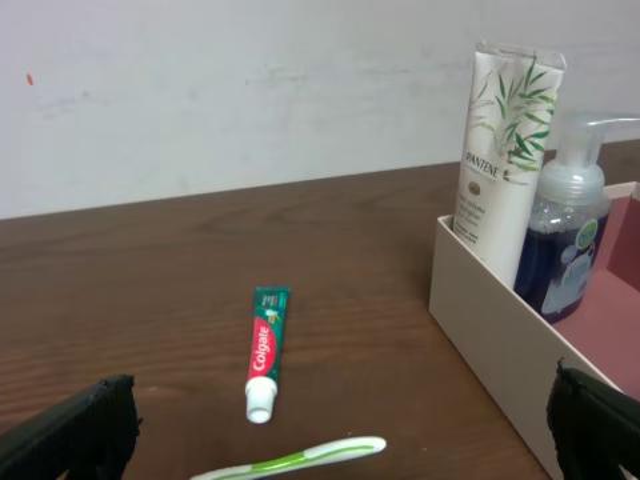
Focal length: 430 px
1. From where this photo was taken, how far away is the point at (614, 122)? Use a full sentence.
The distance between the lens and the point at (614, 122) is 27.4 centimetres.
2. I need the depth offset of the point at (564, 156) relative to the point at (116, 394), please. Use a full sentence.
From the viewpoint, the point at (564, 156) is farther than the point at (116, 394) by approximately 20.3 centimetres.
3. Which is the more distant of the point at (571, 371) and the point at (74, 52)? Use a full sentence.
Comparing the point at (74, 52) and the point at (571, 371), the more distant object is the point at (74, 52).
4. How far is the point at (418, 43) from the point at (614, 122)? Use a full sentence.
distance from the point at (418, 43) to the point at (614, 122) is roughly 34.2 centimetres
5. If I'm looking through this camera, how far away is the point at (418, 43)? Use a full sentence.
The z-distance from the camera to the point at (418, 43) is 55.8 centimetres.
